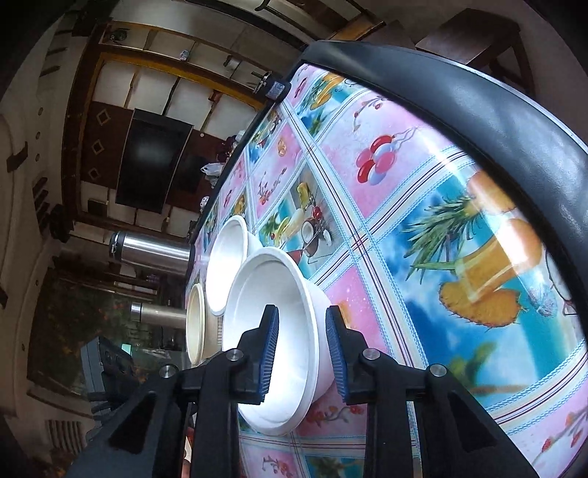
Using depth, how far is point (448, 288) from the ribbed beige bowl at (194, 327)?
About 42.9 centimetres apart.
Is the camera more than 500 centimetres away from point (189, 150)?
No.
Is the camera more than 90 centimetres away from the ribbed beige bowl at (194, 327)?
No.
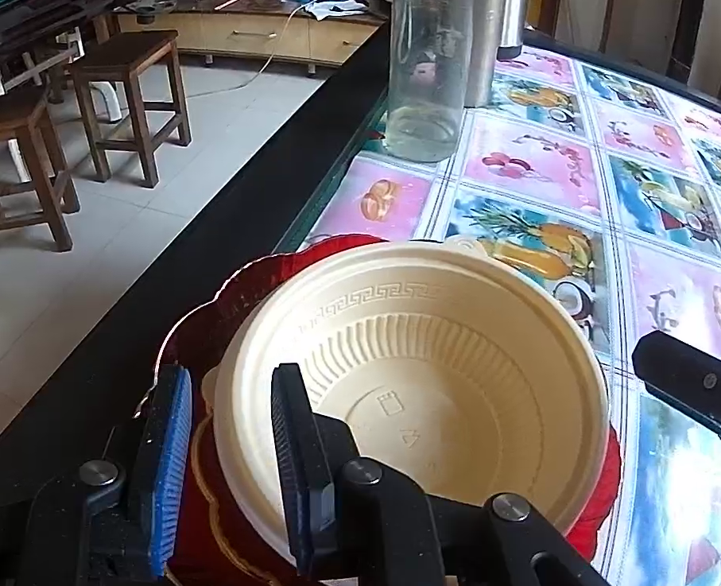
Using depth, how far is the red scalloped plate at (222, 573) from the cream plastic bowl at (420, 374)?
About 11.3 centimetres apart.
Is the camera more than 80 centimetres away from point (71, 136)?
Yes.
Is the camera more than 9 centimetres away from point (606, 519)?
Yes.
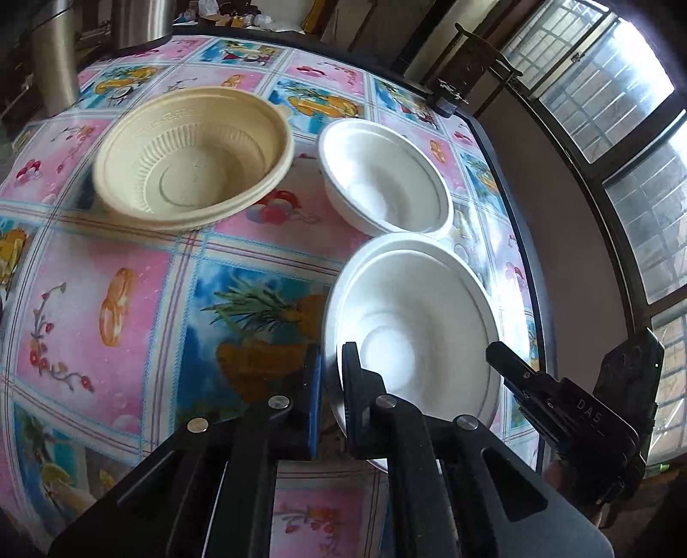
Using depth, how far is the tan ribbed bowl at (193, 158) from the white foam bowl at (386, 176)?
About 18.0 centimetres apart.
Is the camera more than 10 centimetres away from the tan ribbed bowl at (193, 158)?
Yes.
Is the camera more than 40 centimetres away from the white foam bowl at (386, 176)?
No.
